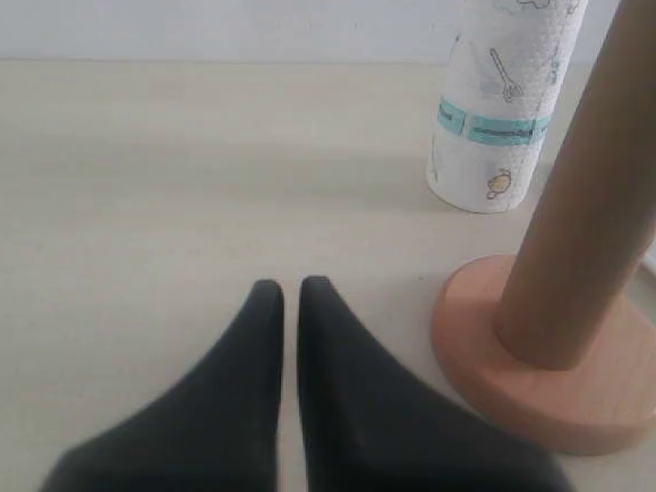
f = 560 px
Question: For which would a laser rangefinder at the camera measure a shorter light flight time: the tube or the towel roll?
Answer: the tube

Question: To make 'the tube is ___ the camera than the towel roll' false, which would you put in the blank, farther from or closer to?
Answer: farther from

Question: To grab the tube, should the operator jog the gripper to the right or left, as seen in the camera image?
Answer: right

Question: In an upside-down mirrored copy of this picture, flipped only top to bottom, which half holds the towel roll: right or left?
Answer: right

